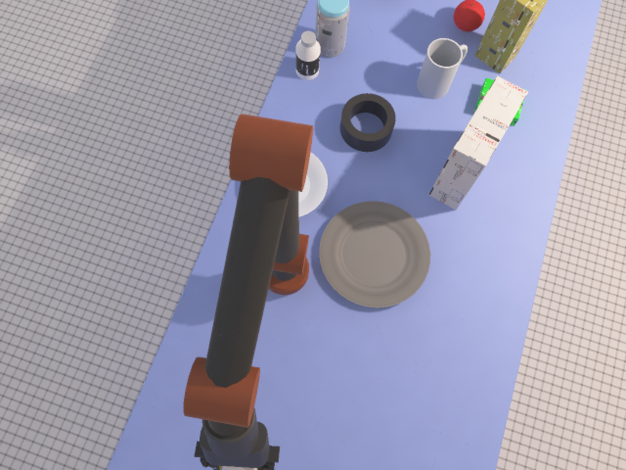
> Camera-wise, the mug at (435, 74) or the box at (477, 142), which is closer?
the box
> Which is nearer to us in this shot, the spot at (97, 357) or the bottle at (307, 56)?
the bottle at (307, 56)
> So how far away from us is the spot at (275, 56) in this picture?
approximately 2.07 m
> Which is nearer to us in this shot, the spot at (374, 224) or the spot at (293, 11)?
the spot at (374, 224)
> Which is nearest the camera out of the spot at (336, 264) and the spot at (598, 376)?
the spot at (336, 264)
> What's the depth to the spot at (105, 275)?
approximately 1.80 m
